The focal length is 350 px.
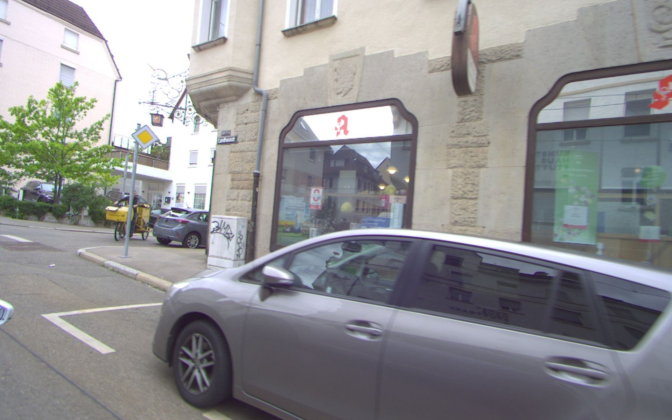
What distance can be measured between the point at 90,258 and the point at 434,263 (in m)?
8.07

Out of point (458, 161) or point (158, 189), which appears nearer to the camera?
point (458, 161)

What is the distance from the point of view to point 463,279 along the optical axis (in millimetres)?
2897

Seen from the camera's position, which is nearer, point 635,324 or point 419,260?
point 419,260

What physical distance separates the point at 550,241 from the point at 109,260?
8.31 m

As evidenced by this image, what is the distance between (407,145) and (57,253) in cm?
818

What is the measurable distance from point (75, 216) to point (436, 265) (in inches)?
774

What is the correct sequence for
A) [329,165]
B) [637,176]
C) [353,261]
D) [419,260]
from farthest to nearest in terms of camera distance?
[329,165], [637,176], [353,261], [419,260]

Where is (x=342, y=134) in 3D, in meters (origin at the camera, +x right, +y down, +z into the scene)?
(0.09, -1.51, 6.36)

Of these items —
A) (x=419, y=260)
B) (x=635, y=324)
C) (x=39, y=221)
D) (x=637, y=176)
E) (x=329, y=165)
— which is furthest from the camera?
(x=39, y=221)

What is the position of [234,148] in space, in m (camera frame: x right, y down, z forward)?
(-2.36, -1.56, 7.89)

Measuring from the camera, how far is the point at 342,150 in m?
6.55

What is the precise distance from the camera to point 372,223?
246 inches

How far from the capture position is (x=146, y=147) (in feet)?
26.3

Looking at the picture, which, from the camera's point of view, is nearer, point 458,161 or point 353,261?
point 353,261

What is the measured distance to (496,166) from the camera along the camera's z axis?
5.07 meters

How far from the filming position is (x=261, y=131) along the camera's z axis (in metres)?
7.32

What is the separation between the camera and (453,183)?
5.35 meters

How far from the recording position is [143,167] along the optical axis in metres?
28.0

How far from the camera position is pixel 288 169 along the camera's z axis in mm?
7575

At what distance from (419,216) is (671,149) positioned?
327 centimetres

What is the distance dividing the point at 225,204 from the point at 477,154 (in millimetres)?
5504

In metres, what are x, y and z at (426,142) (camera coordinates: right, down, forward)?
(1.44, -1.20, 5.63)
